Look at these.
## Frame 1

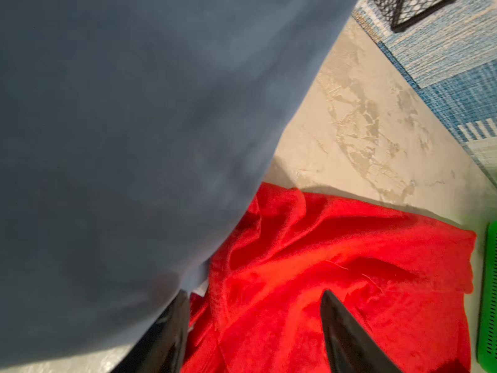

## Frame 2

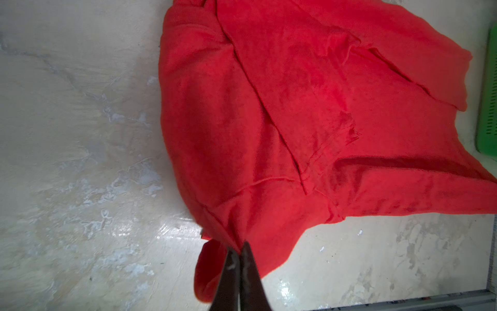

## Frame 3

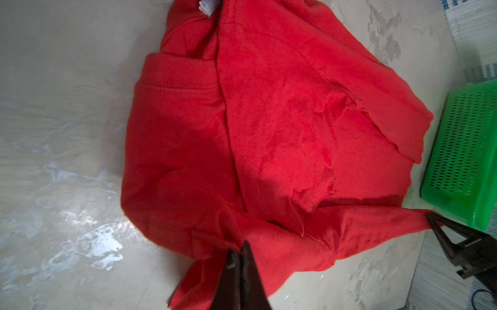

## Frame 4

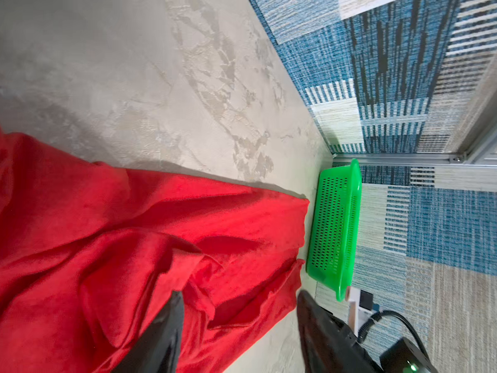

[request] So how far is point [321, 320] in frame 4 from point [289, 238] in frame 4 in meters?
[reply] Around 0.409 metres.
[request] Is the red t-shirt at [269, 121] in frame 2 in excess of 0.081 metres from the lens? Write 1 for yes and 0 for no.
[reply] 1
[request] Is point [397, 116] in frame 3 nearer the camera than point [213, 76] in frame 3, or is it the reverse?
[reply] Going with point [213, 76] in frame 3.
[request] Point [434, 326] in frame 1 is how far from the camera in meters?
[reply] Point [434, 326] in frame 1 sits about 0.341 metres away.
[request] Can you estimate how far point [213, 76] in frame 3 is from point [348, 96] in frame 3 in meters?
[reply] My estimate is 0.186 metres.
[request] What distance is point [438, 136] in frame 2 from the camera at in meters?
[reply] Roughly 0.330 metres.
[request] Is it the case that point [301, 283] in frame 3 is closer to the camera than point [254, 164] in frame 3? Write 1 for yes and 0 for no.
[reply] 0
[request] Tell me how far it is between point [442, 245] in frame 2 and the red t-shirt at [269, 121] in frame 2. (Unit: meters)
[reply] My estimate is 0.487 metres.
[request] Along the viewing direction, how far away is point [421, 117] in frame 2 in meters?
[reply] It's roughly 0.317 metres from the lens.
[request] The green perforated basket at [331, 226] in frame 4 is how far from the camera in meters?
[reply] 0.592 metres from the camera.
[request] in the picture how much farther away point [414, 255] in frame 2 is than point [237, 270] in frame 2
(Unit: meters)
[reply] Around 0.262 metres deeper.
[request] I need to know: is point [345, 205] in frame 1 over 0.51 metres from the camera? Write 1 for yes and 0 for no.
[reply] 0
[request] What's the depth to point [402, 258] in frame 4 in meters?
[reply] Estimated at 0.677 metres.
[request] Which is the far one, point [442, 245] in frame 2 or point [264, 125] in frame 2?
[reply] Farther: point [442, 245] in frame 2
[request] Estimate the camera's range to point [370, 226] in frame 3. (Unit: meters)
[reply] Roughly 0.291 metres.
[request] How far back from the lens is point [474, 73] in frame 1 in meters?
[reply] That's 0.311 metres.
